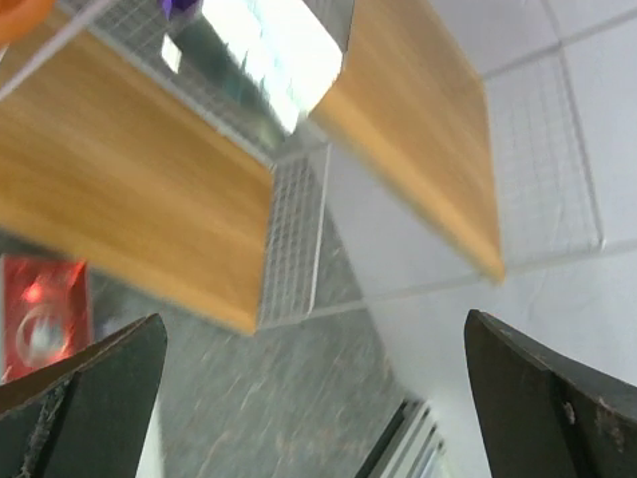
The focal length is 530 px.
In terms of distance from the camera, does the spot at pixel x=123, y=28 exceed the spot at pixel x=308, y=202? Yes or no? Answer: no
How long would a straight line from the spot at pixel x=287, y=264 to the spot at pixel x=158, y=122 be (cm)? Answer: roughly 17.8 centimeters
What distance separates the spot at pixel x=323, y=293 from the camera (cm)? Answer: roughly 63.3 centimeters
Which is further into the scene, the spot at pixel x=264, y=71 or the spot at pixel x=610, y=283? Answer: the spot at pixel x=610, y=283
